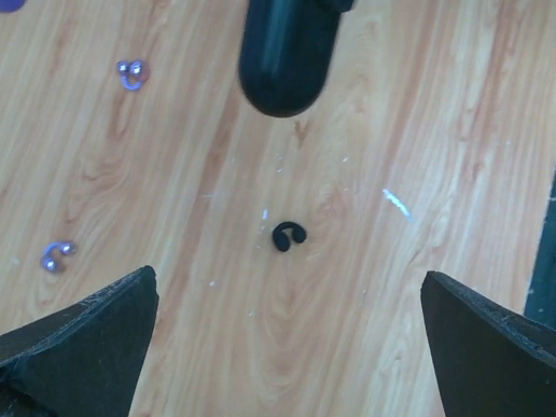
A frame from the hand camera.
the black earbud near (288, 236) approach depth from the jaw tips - 14.9 cm
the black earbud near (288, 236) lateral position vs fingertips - Left 0.3 cm
